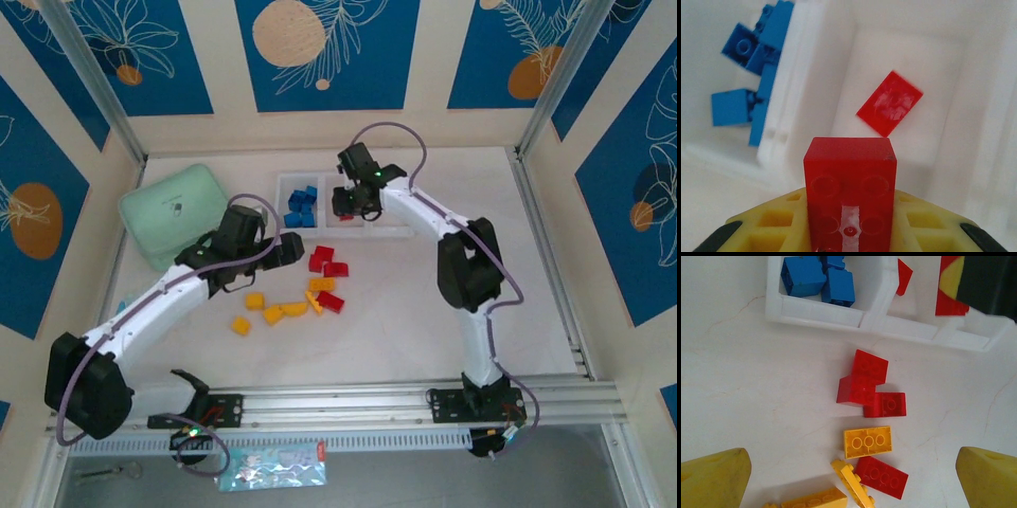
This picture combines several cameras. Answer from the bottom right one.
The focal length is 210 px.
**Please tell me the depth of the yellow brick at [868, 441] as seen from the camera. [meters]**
approximately 0.246 m

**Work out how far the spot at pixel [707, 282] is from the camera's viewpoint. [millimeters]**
approximately 214 mm

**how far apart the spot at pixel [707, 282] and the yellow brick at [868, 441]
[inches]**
approximately 9.8 in

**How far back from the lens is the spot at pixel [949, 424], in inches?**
approximately 13.3 in

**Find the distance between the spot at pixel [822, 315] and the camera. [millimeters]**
approximately 223 mm

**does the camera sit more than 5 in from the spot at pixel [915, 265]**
yep

